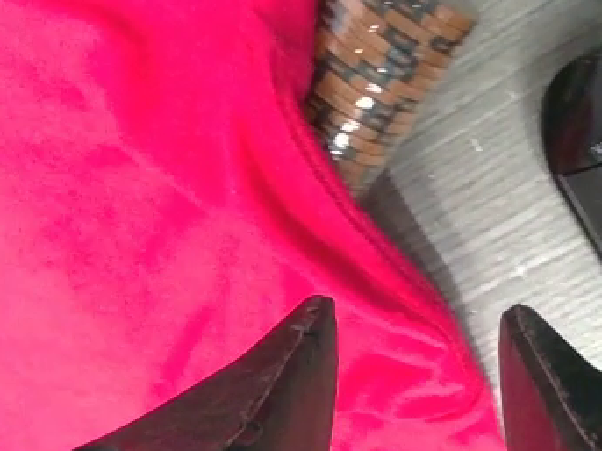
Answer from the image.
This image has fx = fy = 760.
The point at (490, 67) — depth?
A: 14 centimetres B: 6 centimetres C: 20 centimetres D: 9 centimetres
C
How far into the scene is the point at (220, 4), counting from the camera?
A: 21 centimetres B: 47 centimetres
A
Give me the difference in range between the point at (81, 220) and the point at (450, 174), the first being farther.
A: 2 centimetres B: 9 centimetres C: 5 centimetres D: 17 centimetres
C
Please report the distance between the lens and the point at (165, 257).
A: 26 centimetres B: 17 centimetres
A
Checking: how far is the point at (174, 130) from my camera right now?
A: 8 centimetres B: 14 centimetres C: 23 centimetres
C
How much is the distance from the point at (174, 130) to the point at (490, 67)?
A: 16 centimetres B: 9 centimetres C: 5 centimetres D: 28 centimetres
B
Quick one: depth of the point at (43, 9)?
A: 47 centimetres B: 24 centimetres
B
I need the actual distance from the point at (450, 174) to the point at (81, 220), not the on-screen one.
A: 38 centimetres B: 68 centimetres C: 22 centimetres D: 12 centimetres
D
